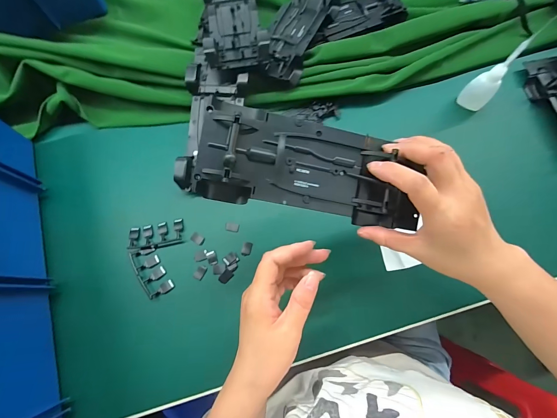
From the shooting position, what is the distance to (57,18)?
41.4 cm

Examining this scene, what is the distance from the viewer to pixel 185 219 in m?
0.356

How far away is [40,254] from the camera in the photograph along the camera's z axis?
33.4 centimetres

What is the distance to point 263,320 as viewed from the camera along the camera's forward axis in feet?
0.722

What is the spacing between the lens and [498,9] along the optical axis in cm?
39.7

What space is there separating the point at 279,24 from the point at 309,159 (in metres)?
0.274

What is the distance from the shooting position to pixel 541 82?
1.269ft

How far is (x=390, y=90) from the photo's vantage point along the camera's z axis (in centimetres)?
38.9

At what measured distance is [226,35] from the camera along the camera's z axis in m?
0.372

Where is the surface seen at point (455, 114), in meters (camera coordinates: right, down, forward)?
(0.254, -0.135, 0.408)

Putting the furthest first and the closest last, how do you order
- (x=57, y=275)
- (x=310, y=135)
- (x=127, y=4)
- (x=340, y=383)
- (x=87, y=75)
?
1. (x=127, y=4)
2. (x=87, y=75)
3. (x=57, y=275)
4. (x=340, y=383)
5. (x=310, y=135)

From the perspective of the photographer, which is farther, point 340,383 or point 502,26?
point 502,26

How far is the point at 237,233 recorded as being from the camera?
35.1 centimetres

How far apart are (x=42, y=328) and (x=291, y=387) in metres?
0.279

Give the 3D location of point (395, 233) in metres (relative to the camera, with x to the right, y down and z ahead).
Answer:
(0.098, 0.020, 0.239)

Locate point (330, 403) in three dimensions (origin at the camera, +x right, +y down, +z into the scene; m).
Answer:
(0.042, 0.158, 0.231)

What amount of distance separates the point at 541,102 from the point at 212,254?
478 mm

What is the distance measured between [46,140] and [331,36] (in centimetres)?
42.2

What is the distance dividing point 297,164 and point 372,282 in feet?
0.647

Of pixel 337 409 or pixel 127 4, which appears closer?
pixel 337 409

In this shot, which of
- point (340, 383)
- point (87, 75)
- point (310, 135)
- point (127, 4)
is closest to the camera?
point (310, 135)

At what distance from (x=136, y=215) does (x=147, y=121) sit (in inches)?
5.23
